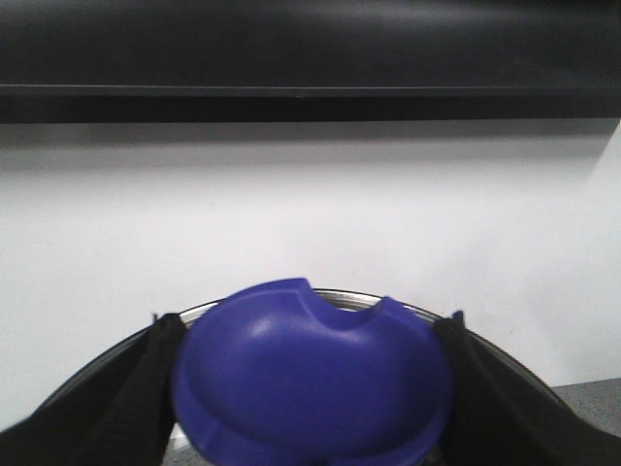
Query: please estimate depth for the spot at pixel <330, 92>
Give it in mm.
Result: About 309 mm
Query: Determine the distance from the spot at pixel <187, 110> to the spot at pixel <330, 92>. Give it in mm.
Result: About 90 mm
Query: I need to know: is the spot at pixel <8, 20> over 500 mm from the camera? True or false?
Result: False
Query: Ranking the spot at pixel <519, 24> and the spot at pixel <392, 348> by distance from the camera, which comes out farther?
Result: The spot at pixel <519, 24>
Query: whether the spot at pixel <246, 259> is farther from the viewer than the spot at pixel <131, 33>
True or false?
Result: True
